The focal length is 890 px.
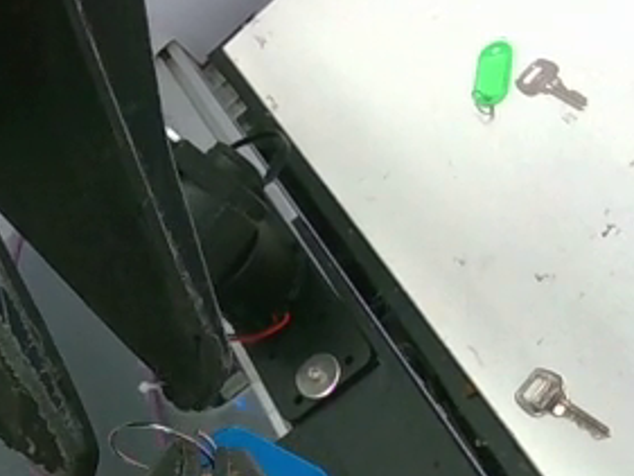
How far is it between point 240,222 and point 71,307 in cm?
25.9

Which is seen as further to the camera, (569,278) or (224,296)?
(224,296)

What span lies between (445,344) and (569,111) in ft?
0.519

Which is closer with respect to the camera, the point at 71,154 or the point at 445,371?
the point at 71,154

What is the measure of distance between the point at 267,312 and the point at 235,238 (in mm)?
83

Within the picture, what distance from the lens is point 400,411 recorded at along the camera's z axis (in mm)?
514

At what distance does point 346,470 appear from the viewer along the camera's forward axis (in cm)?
51.0

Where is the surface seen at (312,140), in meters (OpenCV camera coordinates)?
(-0.004, -0.068, 0.654)

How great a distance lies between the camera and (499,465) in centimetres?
47.4

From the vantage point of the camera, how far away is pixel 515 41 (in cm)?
60.6

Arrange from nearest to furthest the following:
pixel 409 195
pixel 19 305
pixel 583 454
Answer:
pixel 19 305 → pixel 583 454 → pixel 409 195

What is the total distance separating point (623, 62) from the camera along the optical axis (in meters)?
0.557

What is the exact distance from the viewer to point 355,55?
67.4 cm

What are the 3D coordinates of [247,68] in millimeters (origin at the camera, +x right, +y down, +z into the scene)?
(-57, -133, 729)

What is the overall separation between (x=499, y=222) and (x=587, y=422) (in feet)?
0.450

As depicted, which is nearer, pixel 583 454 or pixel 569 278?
pixel 583 454

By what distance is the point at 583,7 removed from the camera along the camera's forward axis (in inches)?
23.26

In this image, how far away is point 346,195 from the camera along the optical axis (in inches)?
24.25

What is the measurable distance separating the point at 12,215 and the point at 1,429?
0.152ft

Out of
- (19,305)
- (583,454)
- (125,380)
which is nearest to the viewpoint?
(19,305)

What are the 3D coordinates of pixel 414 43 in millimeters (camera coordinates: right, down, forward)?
(66, -133, 651)

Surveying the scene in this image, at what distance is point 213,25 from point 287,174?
0.716 ft

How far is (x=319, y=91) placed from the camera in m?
0.676
